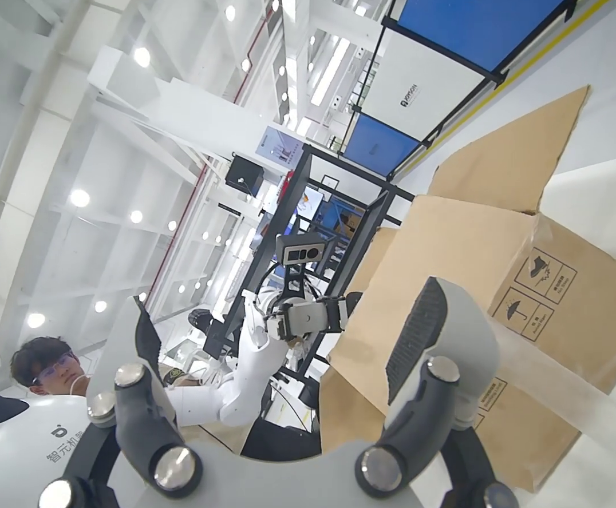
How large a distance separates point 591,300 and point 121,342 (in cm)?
34.8

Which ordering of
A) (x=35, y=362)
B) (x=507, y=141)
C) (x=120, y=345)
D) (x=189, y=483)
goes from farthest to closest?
(x=35, y=362), (x=507, y=141), (x=120, y=345), (x=189, y=483)

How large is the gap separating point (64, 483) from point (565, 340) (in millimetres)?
344

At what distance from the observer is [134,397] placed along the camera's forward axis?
0.068 meters

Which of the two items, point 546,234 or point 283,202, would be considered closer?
point 546,234

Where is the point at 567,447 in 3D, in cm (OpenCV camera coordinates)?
(25.7, 19.0, 25.8)

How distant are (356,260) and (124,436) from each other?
0.963 meters

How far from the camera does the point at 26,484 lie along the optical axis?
0.864ft

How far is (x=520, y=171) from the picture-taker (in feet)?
0.909

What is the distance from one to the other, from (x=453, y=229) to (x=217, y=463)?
31.6 cm

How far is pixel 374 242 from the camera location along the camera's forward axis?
0.642 metres

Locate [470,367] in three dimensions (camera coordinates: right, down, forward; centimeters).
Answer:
(4.4, 3.2, 7.7)

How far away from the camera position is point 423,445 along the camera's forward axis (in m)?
0.062

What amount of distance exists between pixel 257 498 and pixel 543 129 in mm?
359

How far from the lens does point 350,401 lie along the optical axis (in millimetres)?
376

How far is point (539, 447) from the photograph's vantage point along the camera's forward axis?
0.259 meters

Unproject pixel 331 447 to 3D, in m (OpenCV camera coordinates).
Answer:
(0.028, 0.241, 0.332)

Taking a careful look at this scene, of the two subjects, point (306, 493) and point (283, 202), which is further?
point (283, 202)

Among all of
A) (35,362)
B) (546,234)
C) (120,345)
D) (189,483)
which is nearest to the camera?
(189,483)

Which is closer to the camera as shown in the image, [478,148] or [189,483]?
[189,483]

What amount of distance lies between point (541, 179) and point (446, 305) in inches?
9.61

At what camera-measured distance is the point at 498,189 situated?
0.983 ft

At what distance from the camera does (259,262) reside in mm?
1003
